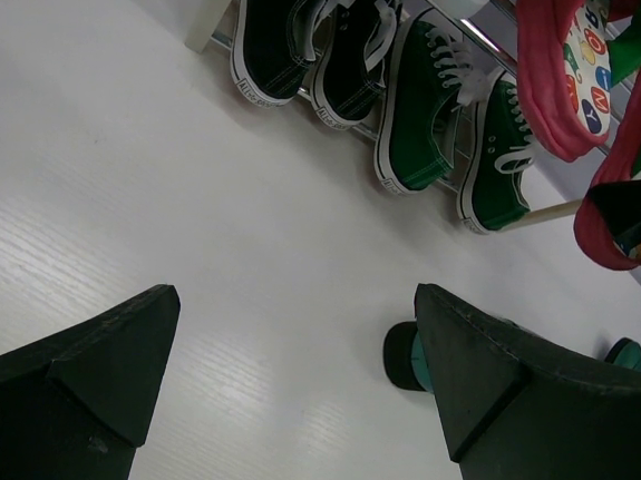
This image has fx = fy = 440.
larger camera distance the spot at <114, 196> or the spot at <421, 12>: The spot at <421, 12>
larger camera distance the spot at <100, 203> or the spot at <457, 371>: The spot at <100, 203>
larger camera distance the spot at <181, 466> or the spot at <268, 365>: The spot at <268, 365>
the spot at <128, 215> distance to camera: 35.0 centimetres
